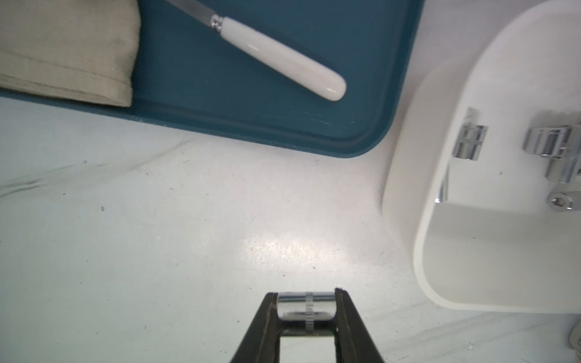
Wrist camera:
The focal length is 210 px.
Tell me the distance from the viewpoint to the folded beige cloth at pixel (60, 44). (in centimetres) Around 10.8 centimetres.
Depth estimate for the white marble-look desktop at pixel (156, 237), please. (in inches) Roughly 6.5 inches from the viewpoint.
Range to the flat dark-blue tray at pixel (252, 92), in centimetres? Maybe 14.0 centimetres.
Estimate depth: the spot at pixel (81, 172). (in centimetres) It's roughly 14.6 centimetres from the lens.
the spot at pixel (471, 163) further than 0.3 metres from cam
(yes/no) No
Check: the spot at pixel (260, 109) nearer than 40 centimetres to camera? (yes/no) Yes
